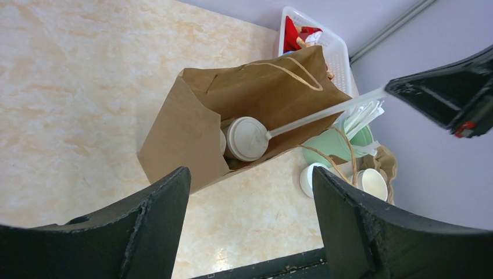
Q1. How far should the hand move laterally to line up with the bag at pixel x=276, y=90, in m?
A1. Right: 0.05 m.

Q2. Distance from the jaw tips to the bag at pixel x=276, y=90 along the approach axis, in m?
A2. ~0.27 m.

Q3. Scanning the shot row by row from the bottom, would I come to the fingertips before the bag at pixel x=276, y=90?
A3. Yes.

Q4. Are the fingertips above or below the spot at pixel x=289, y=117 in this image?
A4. Below.

